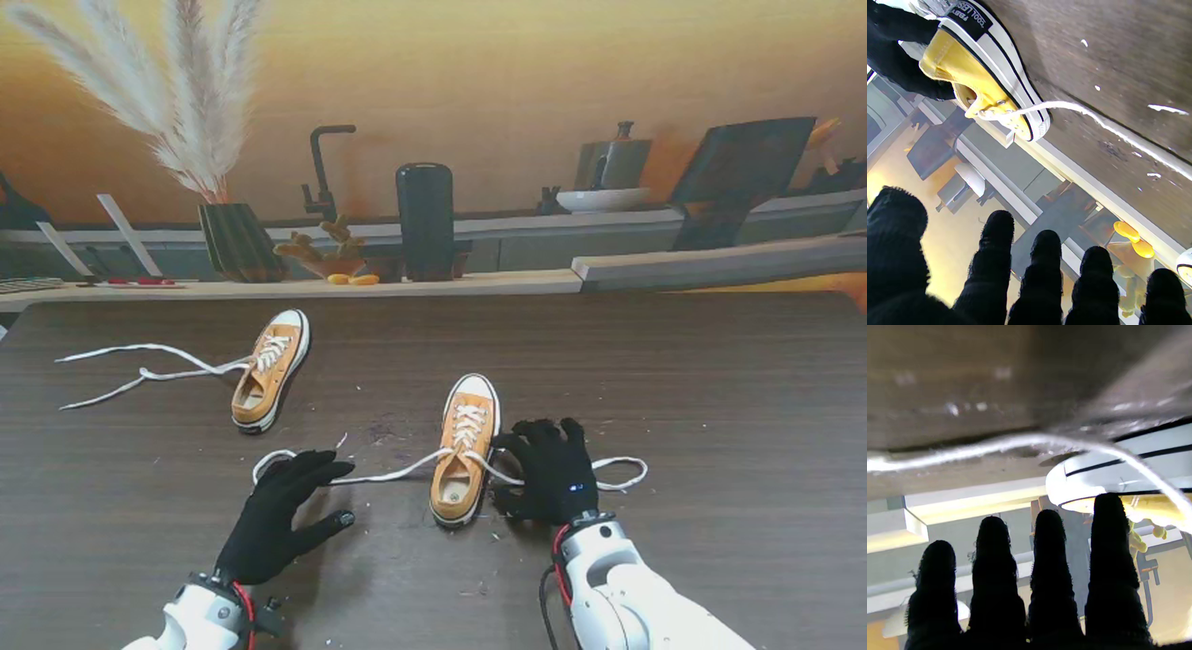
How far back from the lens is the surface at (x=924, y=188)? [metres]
0.734 m from the camera.

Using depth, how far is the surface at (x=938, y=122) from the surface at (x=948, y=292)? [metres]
About 0.507 m.

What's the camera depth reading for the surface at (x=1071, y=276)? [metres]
Depth: 0.494 m.

